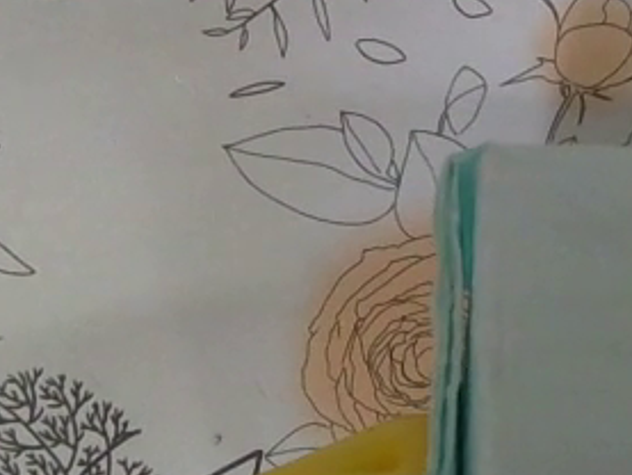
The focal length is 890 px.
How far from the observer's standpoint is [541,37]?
0.132 m

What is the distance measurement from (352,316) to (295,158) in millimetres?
25

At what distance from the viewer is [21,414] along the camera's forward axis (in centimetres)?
13.7

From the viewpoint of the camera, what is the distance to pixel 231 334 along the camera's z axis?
0.449ft

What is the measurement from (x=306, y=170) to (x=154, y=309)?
0.030m

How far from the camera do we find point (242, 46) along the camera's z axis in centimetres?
13.1

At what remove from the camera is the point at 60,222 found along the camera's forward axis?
0.438 ft

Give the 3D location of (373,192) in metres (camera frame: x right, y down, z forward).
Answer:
(0.009, -0.007, 0.135)

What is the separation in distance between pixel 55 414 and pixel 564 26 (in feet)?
0.310

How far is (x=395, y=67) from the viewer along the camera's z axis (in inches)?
5.19

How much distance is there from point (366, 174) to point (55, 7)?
0.050m

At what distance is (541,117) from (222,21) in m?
0.050

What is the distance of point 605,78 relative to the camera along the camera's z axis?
133mm

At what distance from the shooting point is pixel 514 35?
132mm

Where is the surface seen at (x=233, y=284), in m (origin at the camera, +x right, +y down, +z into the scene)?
(-0.012, 0.007, 0.136)

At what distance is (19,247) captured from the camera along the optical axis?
134 mm

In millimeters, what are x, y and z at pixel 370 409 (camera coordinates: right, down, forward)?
(9, 26, 140)
